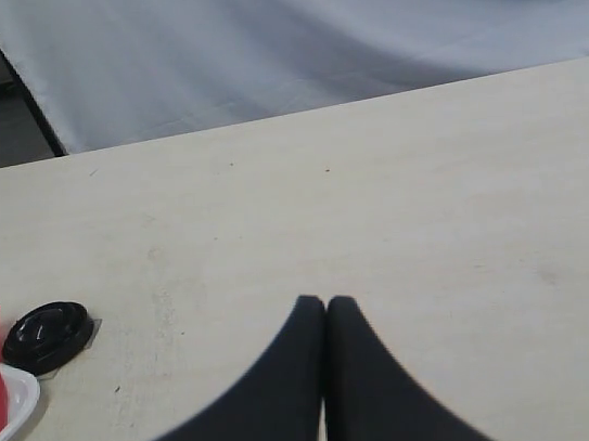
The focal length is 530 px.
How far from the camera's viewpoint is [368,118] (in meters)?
0.617

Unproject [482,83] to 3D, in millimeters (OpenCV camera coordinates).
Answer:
(220, -161, 619)

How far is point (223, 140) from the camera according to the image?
667 millimetres

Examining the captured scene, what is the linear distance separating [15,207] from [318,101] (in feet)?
2.533

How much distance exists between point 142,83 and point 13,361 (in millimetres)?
1014

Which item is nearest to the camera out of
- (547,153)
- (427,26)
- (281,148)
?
(547,153)

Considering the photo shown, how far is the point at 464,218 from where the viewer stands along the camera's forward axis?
0.428 m

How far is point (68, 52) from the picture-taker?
4.246 ft

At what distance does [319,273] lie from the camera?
1.370 feet

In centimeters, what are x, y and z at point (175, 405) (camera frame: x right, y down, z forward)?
(-7.6, 11.8, 35.0)

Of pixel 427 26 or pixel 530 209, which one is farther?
pixel 427 26

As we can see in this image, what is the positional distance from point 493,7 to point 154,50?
2.490 feet

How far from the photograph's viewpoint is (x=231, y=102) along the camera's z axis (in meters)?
1.297

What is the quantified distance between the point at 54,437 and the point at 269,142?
380mm

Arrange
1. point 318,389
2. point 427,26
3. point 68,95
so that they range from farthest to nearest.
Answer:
1. point 68,95
2. point 427,26
3. point 318,389

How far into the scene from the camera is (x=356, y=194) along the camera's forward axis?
496 millimetres

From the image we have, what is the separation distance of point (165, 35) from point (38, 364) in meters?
0.980

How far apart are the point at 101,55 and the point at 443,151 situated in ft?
3.363

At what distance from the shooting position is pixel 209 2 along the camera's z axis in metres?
1.154

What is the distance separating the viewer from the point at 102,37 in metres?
1.252

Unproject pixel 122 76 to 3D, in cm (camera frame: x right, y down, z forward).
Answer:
(-41.7, -35.0, 130.7)

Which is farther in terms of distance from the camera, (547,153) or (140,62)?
(140,62)

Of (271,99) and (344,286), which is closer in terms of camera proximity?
(344,286)
